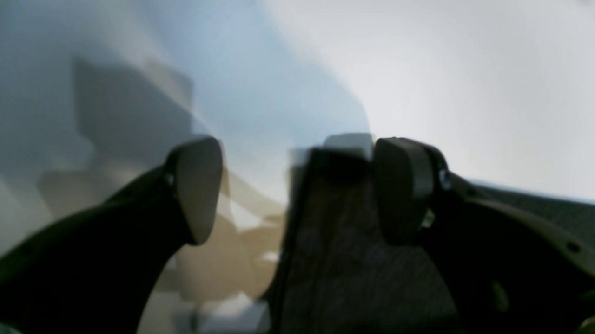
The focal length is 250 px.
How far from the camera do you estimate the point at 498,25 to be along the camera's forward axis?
107 millimetres

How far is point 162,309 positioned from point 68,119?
105 millimetres

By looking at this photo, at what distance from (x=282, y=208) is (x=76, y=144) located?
9.7cm

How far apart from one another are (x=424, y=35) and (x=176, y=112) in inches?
4.41

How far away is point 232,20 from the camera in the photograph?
0.329 feet

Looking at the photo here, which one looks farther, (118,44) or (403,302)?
(403,302)

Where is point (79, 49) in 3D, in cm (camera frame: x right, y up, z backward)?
(-8.9, 4.8, -10.0)

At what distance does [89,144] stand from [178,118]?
0.136 ft

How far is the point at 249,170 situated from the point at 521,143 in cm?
13.3

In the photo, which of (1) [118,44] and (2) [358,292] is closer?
(1) [118,44]

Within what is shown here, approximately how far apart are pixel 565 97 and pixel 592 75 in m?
0.01

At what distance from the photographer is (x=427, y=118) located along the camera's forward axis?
4.63 inches

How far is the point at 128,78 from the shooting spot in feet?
0.34

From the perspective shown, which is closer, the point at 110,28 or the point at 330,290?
the point at 110,28

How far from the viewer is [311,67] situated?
10.9cm

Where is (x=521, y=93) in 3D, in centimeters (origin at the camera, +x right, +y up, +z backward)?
(10.1, 3.6, -11.5)

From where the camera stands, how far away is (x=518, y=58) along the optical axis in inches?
4.37

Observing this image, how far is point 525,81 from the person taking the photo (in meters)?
0.11

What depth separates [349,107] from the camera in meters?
0.12

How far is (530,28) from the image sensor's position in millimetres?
107

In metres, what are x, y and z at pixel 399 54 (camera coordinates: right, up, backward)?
(0.042, 0.050, -0.110)
